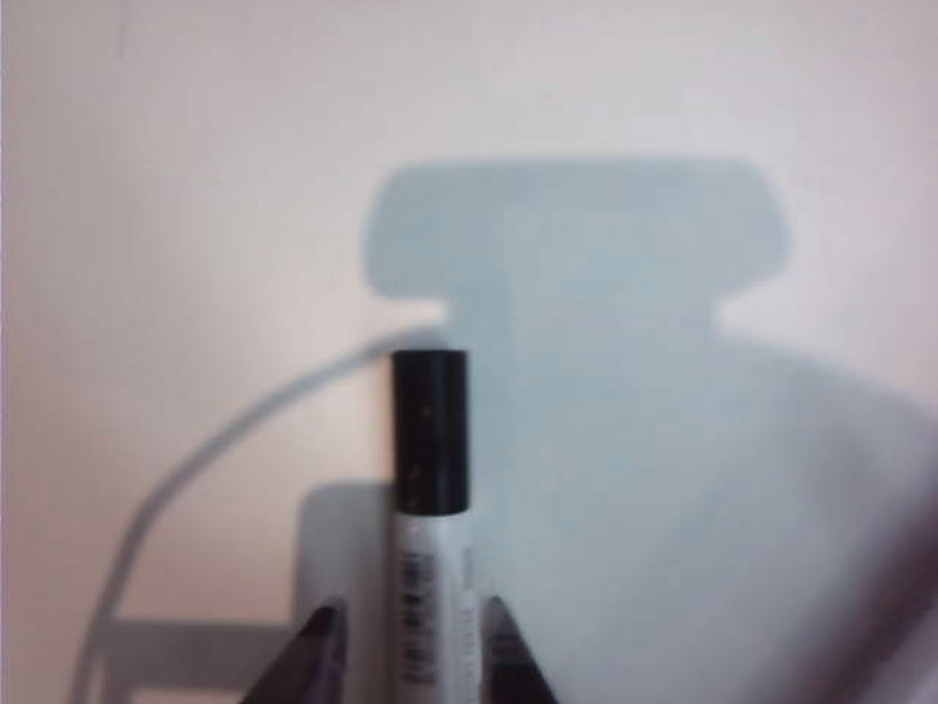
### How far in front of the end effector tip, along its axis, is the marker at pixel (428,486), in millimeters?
30mm in the pointing direction.

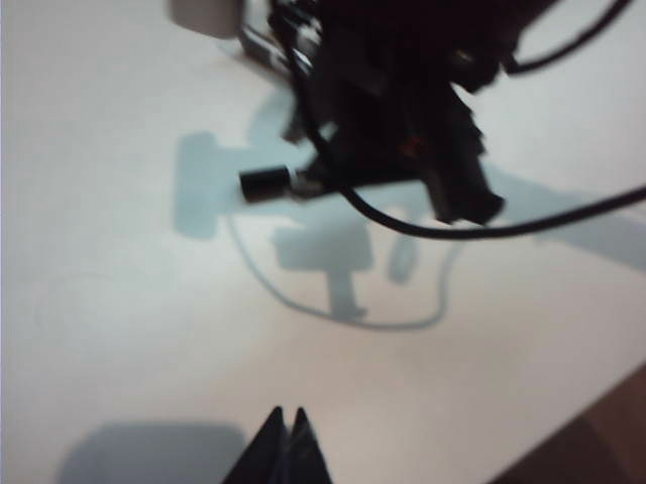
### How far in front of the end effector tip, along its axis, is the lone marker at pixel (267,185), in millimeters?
211mm in the pointing direction.

